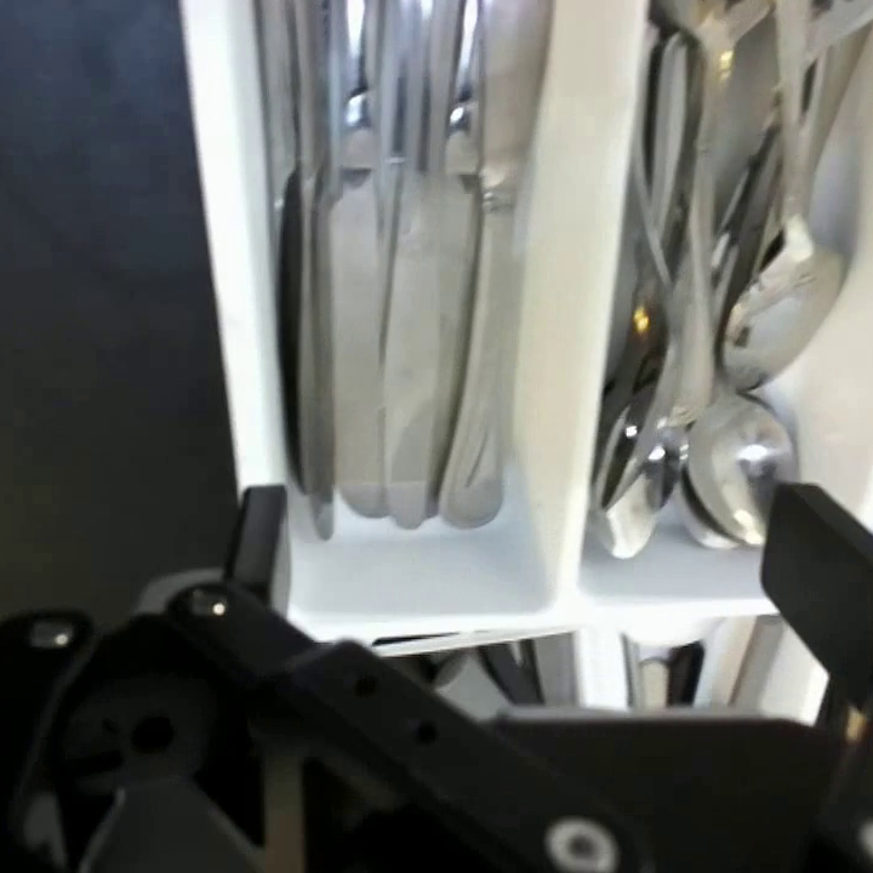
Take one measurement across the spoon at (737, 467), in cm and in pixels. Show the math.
Real span: about 4.0 cm
Edge pixels: (712, 518), (767, 407)
Span in the image = sqrt((767 - 712)^2 + (518 - 407)^2) = 124 px
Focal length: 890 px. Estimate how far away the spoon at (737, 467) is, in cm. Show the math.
Distance from the camera = focal length * real span / span in the image = 890 * 4.0 / 124 = 28.7 cm
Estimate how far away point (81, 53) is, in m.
0.232
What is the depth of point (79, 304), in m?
0.264
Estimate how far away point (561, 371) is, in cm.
25.1
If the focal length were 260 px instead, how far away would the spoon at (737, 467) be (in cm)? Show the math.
Distance from the camera = focal length * real span / span in the image = 260 * 4.0 / 124 = 8.4 cm
